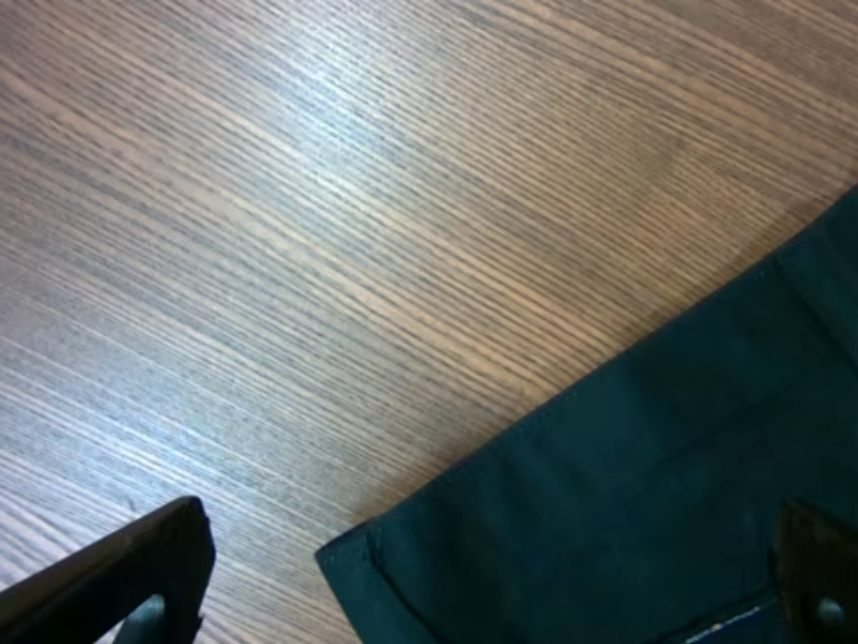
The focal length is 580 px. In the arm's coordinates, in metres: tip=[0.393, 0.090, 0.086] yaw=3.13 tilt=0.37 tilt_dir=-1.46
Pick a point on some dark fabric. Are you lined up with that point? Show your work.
Dark fabric: pixel (849, 387)
Going straight down, the gripper lands at: (507, 399)
Gap right in the picture ≈ 0.112 m
Gap up in the picture ≈ 0.005 m
Picture right, in the arm's axes = (cos(yaw), sin(yaw)) = (cos(3.13), sin(3.13)) = (-1.000, 0.012)
Picture up, in the arm's axes = (-sin(yaw), cos(yaw)) = (-0.012, -1.000)
Move = gap right × picture right + gap up × picture up = 0.112 × (-1.000, 0.012) + 0.005 × (-0.012, -1.000) = (-0.112, -0.004) m
Target = tip + move = (0.393, 0.090) + (-0.112, -0.004) = (0.281, 0.086) m
Distance to move = √((-0.112)² + (-0.004)²) = 0.112 m
Lined up (within 0.02 m)? 0.112 ≥ 0.02, so no
